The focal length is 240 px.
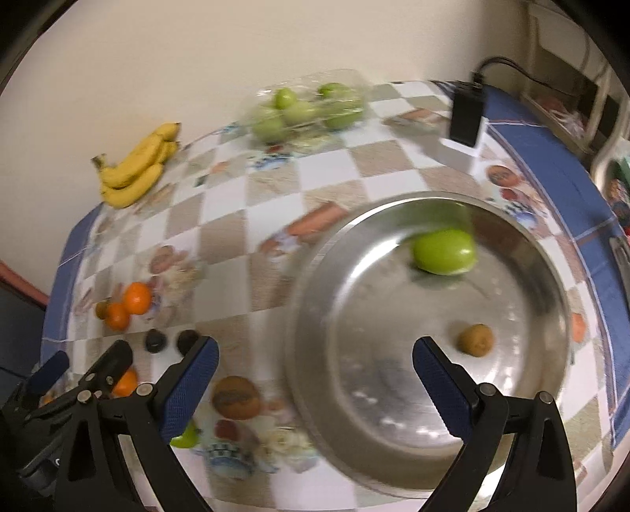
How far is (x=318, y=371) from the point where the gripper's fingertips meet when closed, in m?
0.050

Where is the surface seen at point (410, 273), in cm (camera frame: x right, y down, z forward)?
(8.1, 0.2, 19.1)

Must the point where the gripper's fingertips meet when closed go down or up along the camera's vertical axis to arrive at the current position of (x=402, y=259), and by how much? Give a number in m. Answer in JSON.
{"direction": "up", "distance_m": 0.046}

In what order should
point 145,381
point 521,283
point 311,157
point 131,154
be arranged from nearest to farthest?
1. point 521,283
2. point 145,381
3. point 311,157
4. point 131,154

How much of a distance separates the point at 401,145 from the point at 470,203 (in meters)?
0.135

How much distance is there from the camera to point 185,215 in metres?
0.291

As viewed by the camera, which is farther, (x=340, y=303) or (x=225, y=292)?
(x=225, y=292)

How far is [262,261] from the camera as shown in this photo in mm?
229

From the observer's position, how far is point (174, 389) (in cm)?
6.6

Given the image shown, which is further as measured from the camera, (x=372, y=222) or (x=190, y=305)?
(x=190, y=305)

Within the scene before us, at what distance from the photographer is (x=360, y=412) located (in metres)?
0.154

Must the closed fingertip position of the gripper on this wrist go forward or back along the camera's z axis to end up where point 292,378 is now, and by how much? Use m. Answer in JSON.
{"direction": "forward", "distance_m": 0.019}

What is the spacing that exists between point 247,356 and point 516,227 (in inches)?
10.22

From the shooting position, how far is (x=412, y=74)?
0.321 m

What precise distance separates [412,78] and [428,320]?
0.451 meters

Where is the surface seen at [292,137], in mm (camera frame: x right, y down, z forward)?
(-30, -188, 303)

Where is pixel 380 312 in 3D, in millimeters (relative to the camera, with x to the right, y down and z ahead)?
(53, 33, 183)

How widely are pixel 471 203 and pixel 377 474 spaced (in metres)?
0.219

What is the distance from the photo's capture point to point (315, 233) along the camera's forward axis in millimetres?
229

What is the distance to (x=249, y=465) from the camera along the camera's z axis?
14.9 cm

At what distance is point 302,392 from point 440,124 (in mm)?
365

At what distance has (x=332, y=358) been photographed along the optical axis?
17.4 cm

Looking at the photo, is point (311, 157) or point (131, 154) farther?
point (131, 154)

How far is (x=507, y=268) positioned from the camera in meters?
0.164

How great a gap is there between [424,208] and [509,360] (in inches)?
5.89

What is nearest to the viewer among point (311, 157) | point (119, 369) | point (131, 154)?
point (119, 369)

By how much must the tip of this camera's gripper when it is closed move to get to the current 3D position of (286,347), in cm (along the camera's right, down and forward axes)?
(-2.0, 1.5, 2.9)
